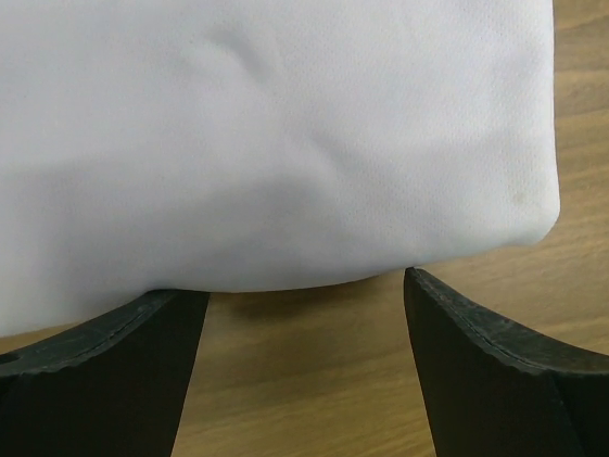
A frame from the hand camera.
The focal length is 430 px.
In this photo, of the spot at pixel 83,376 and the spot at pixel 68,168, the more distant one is the spot at pixel 68,168.
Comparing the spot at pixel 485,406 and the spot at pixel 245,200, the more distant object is the spot at pixel 245,200.
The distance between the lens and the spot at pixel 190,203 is 0.13 meters.
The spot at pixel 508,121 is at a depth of 0.13 meters.
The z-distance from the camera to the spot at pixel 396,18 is 0.12 meters.
